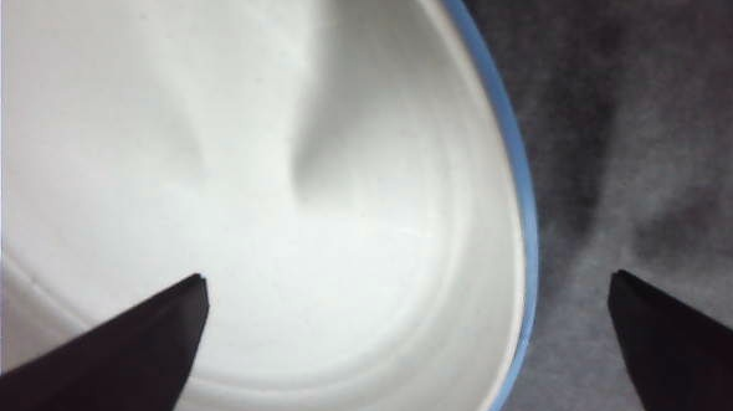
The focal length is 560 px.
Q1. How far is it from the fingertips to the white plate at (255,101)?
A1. 2.4 inches

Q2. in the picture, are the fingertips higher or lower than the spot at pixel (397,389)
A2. higher

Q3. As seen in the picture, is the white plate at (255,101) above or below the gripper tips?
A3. above

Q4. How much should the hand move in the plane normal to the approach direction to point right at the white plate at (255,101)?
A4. 1.5 inches left, 1.4 inches up

